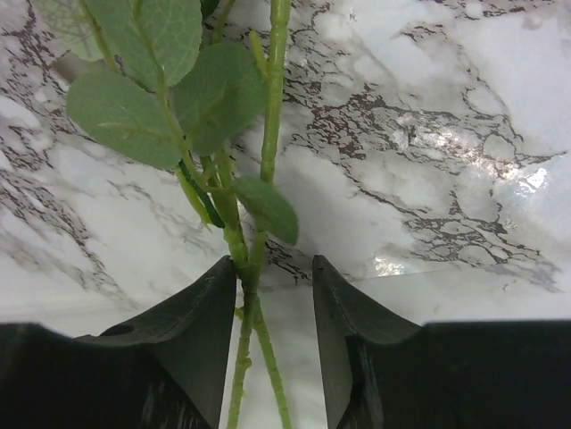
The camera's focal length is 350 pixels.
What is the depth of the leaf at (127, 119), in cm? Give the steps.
Actual span: about 2.1 cm
Endpoints: (108, 146), (147, 93)
Span in the image = sqrt((147 - 108)^2 + (146 - 93)^2) = 66 px
Distance = focal length * actual span / span in the image = 350 * 2.1 / 66 = 11.1 cm
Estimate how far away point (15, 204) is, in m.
0.16
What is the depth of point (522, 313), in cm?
14.9
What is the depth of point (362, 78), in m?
0.12
